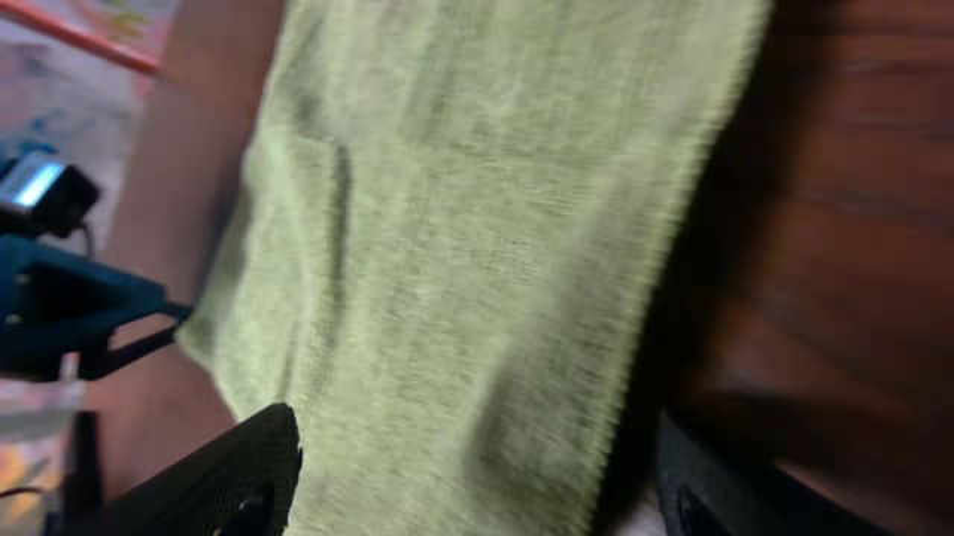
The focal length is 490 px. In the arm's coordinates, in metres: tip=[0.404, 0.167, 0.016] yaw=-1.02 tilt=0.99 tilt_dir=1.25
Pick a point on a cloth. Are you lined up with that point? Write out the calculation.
Cloth: pixel (485, 131)
Going straight down, the gripper lands at: (519, 439)
Gap right in the image ≈ -0.023 m
Gap up in the image ≈ 0.090 m
Image right, in the arm's axes = (cos(yaw), sin(yaw)) = (cos(-1.02), sin(-1.02)) = (0.523, -0.852)
Image up, in the arm's axes = (-sin(yaw), cos(yaw)) = (0.852, 0.523)
Move = gap right · image right + gap up · image up = -0.023 · (0.523, -0.852) + 0.090 · (0.852, 0.523) = (0.065, 0.067) m
Goal = tip + move = (0.404, 0.167) + (0.065, 0.067) = (0.469, 0.234) m
Distance to move = √(0.065² + 0.067²) = 0.093 m
Lined up (within 0.02 m)? 0.093 ≥ 0.02, so no
